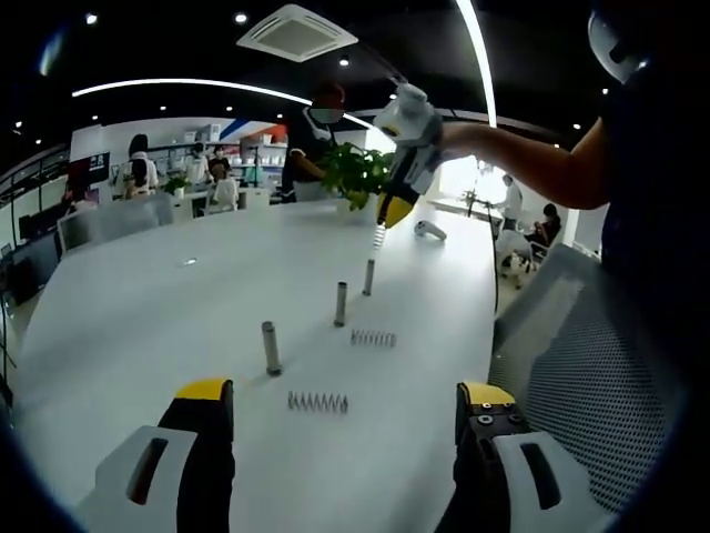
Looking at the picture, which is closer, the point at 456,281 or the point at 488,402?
the point at 488,402

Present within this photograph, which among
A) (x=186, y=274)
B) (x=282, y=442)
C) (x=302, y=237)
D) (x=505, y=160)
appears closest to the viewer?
(x=282, y=442)

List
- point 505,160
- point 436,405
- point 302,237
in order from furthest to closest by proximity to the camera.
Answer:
point 302,237, point 505,160, point 436,405

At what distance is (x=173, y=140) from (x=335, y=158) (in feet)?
17.814

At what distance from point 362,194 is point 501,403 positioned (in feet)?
2.829

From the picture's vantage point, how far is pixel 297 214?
105.4 cm

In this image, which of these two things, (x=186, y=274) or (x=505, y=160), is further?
(x=186, y=274)

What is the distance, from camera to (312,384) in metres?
0.204

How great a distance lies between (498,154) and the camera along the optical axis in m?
0.283

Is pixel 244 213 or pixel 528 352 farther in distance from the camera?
pixel 244 213

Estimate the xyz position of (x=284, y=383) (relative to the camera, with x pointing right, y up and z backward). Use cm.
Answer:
(-6.4, -10.4, -20.1)

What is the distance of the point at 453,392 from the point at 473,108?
5646 millimetres

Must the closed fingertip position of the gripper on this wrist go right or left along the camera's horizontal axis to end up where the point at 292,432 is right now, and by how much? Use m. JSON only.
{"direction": "left", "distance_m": 0.051}

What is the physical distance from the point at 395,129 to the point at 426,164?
62 millimetres

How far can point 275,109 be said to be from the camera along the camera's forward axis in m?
4.278

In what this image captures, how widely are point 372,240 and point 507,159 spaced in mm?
478

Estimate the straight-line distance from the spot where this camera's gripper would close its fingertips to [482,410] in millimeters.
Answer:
66

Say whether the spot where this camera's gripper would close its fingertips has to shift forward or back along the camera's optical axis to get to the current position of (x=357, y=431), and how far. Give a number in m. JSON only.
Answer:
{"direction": "forward", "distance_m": 0.045}

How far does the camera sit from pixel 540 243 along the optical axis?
2.985 m

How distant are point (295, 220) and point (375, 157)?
1.330 ft

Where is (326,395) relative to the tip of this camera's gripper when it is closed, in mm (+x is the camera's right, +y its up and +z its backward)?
(-26, -52, -78)

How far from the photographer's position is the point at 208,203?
256.4 centimetres

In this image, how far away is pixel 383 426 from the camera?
0.165 metres

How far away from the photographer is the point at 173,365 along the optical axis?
18.6cm

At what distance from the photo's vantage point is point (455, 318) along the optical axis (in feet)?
1.086

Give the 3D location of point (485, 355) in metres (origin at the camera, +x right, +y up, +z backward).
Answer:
(0.168, -0.103, -0.249)

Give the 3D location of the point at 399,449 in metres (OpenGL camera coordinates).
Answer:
(0.038, -0.137, -0.144)
